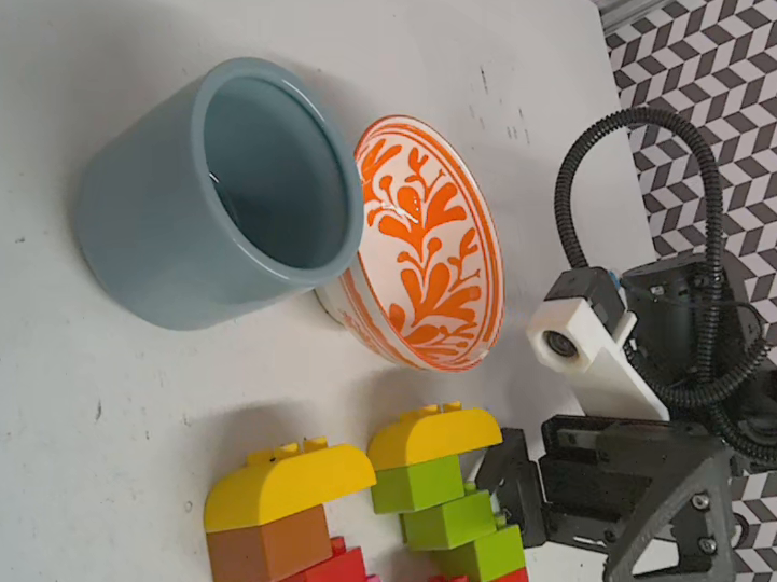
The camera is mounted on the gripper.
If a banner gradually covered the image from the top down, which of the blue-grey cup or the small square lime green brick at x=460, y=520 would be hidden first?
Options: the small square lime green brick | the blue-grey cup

the blue-grey cup

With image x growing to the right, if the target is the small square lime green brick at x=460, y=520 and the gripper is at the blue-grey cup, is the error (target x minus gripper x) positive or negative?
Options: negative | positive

positive

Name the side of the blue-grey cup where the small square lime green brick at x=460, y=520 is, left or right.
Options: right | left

right

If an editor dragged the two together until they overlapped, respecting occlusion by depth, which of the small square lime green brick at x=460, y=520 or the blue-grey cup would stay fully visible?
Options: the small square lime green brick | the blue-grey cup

the blue-grey cup

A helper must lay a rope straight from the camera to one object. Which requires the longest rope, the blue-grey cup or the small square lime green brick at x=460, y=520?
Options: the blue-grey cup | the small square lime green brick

the small square lime green brick

